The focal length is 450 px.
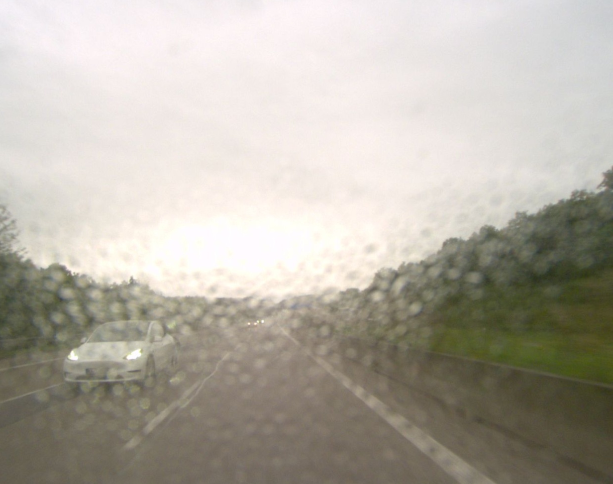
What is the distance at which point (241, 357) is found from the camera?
18792 millimetres

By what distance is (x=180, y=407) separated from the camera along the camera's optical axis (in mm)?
8136

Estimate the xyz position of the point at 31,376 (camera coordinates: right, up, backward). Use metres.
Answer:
(-8.72, -4.21, -12.98)

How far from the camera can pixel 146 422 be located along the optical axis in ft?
22.5

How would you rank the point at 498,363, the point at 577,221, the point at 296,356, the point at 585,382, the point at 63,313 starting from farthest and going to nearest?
the point at 577,221 > the point at 63,313 > the point at 296,356 > the point at 498,363 > the point at 585,382

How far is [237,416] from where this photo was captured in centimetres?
733

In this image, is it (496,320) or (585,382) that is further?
(496,320)

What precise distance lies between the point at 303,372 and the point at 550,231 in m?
66.4

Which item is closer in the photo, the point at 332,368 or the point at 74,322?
the point at 332,368

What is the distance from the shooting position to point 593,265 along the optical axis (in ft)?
163

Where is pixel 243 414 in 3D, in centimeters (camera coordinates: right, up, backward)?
(-113, -303, -747)

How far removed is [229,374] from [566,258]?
6306 cm

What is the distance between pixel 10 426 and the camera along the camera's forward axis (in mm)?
6679

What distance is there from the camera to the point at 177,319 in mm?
74636

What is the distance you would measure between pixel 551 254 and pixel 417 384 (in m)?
67.8

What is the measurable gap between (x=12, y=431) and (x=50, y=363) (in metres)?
12.7

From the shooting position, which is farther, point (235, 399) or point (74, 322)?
point (74, 322)

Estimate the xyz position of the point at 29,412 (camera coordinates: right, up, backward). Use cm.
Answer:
(-529, -321, -771)

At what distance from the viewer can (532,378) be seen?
603 centimetres

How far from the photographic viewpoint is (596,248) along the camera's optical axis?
4981 centimetres

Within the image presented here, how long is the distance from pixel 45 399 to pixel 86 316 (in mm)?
31349

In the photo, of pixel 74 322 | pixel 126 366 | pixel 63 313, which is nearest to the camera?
pixel 126 366

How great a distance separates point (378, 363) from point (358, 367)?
1882 millimetres
